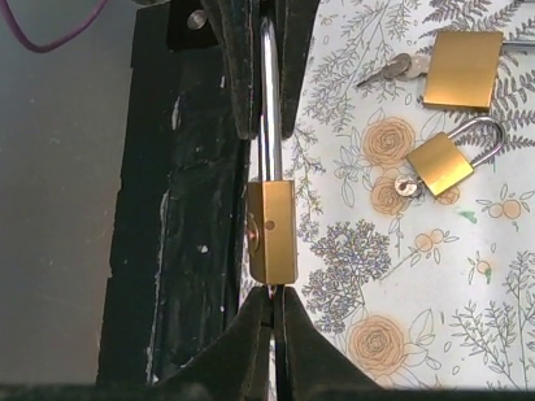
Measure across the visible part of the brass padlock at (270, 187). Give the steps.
Real size ≈ 6.6 cm
Endpoints: (266, 18), (273, 284)
Apparent size = √((273 - 266)² + (284 - 18)²) = 266 px
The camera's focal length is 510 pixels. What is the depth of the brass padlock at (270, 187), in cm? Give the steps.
Distance from the camera = focal length × real size / apparent size = 510 × 6.6 / 266 = 12.7 cm
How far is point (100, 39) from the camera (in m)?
0.52
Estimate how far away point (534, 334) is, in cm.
31.5
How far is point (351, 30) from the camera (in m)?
0.41
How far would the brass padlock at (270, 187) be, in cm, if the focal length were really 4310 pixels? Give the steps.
Distance from the camera = focal length × real size / apparent size = 4310 × 6.6 / 266 = 106.9 cm
